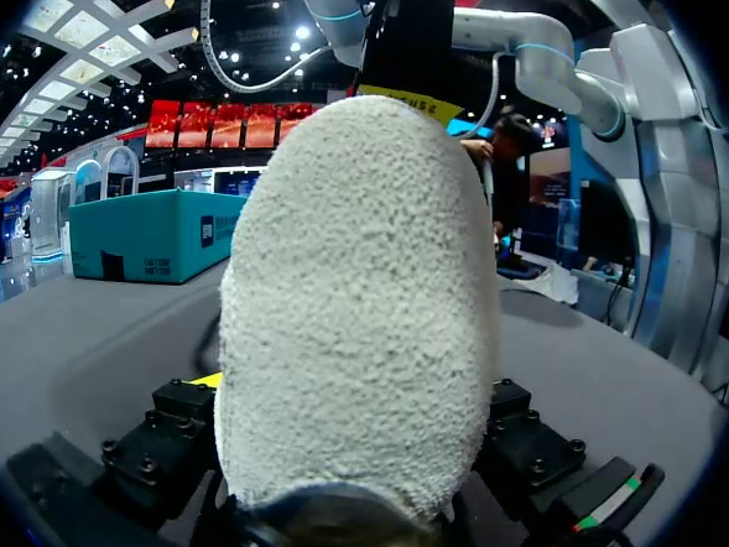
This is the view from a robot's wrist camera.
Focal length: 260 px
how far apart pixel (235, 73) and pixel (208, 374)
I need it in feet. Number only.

19.9

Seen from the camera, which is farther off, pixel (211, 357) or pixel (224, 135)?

pixel (224, 135)

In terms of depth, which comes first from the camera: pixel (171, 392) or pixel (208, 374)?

pixel (171, 392)

